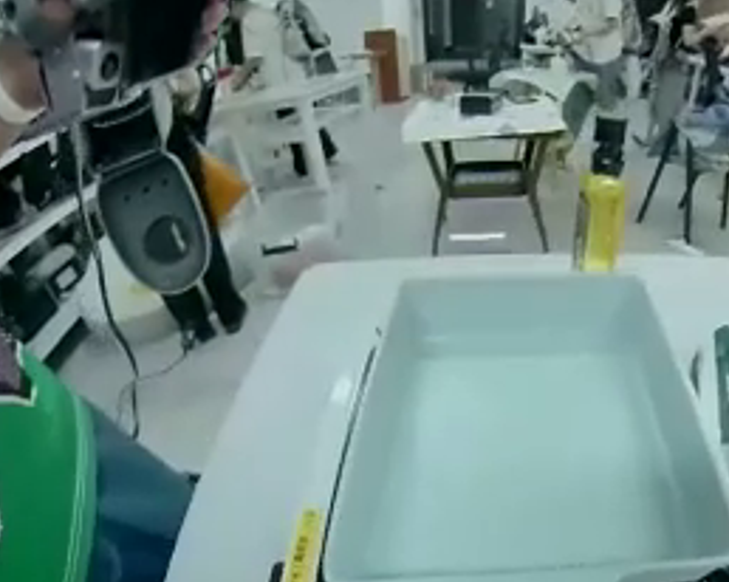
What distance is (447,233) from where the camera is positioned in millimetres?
2556

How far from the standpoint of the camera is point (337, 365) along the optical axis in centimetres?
48.8

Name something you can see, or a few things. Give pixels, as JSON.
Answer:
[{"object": "pan", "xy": [521, 442]}]

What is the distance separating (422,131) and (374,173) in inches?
78.05

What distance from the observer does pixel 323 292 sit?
628mm

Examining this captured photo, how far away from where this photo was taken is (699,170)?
1.908 metres

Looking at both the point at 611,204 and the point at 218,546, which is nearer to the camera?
the point at 218,546

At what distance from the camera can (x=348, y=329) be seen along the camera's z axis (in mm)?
540

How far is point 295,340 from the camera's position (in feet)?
1.798

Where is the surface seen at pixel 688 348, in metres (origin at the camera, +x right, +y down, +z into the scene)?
(0.342, 0.046, 0.374)

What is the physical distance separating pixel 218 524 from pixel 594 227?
0.470m

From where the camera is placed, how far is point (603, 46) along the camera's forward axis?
2.575m

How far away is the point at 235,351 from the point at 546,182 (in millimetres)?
2365

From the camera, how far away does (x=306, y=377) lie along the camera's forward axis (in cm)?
48.5

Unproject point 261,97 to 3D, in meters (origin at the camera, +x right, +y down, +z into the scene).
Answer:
(-0.676, -1.173, 2.861)

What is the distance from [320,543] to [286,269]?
2.249 metres
